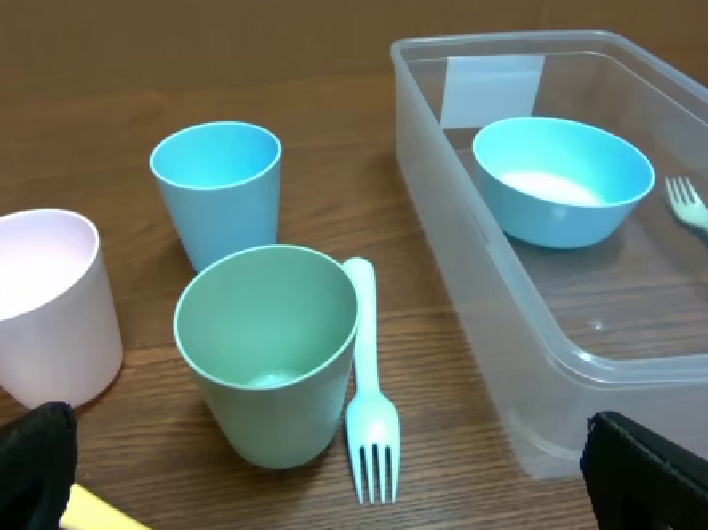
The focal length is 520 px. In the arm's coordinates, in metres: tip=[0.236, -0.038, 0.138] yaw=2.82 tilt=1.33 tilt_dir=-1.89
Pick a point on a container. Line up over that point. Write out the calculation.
Container: pixel (617, 326)
Where the gripper would land: below the image
Gap right in the image ≈ 0.171 m
Gap up in the image ≈ 0.155 m
Image right, in the arm's axes = (cos(yaw), sin(yaw)) = (cos(2.82), sin(2.82)) = (-0.949, 0.316)
Image up, in the arm's axes = (-sin(yaw), cos(yaw)) = (-0.316, -0.949)
Move = gap right × image right + gap up × image up = 0.171 × (-0.949, 0.316) + 0.155 × (-0.316, -0.949) = (-0.211, -0.093) m
Target = tip + move = (0.236, -0.038) + (-0.211, -0.093) = (0.025, -0.131) m
Length of the move = √((-0.211)² + (-0.093)²) = 0.231 m
Lined up before moving (within 0.02 m)? 0.231 ≥ 0.02, so no
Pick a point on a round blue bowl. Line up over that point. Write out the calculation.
Round blue bowl: pixel (564, 179)
Where the gripper would land: below the image
Gap right in the image ≈ 0.177 m
Gap up in the image ≈ 0.286 m
Image right, in the arm's axes = (cos(yaw), sin(yaw)) = (cos(2.82), sin(2.82)) = (-0.949, 0.316)
Image up, in the arm's axes = (-sin(yaw), cos(yaw)) = (-0.316, -0.949)
Move = gap right × image right + gap up × image up = 0.177 × (-0.949, 0.316) + 0.286 × (-0.316, -0.949) = (-0.258, -0.215) m
Target = tip + move = (0.236, -0.038) + (-0.258, -0.215) = (-0.022, -0.253) m
Length of the move = √((-0.258)² + (-0.215)²) = 0.336 m
Lined up before moving (within 0.02 m)? 0.336 ≥ 0.02, so no
